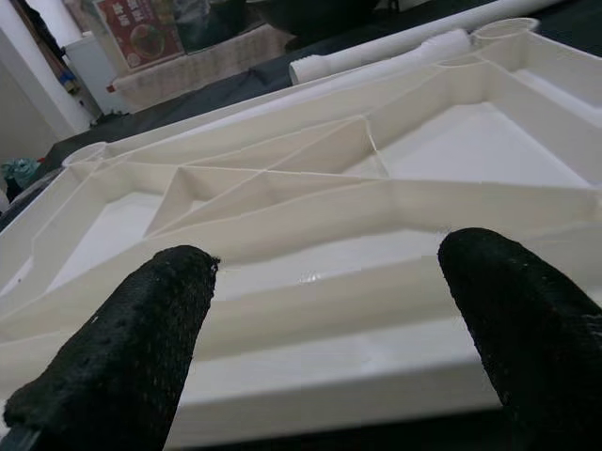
Q: Which lies at a shorter distance from the camera: point (206, 257) or point (555, 358)?
A) point (206, 257)
B) point (555, 358)
A: B)
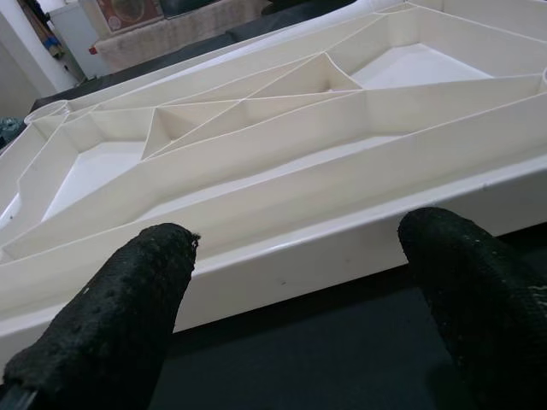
Q: Which lies at a shorter distance from the camera: point (196, 238) or point (230, 343)?
A) point (230, 343)
B) point (196, 238)
A: B)
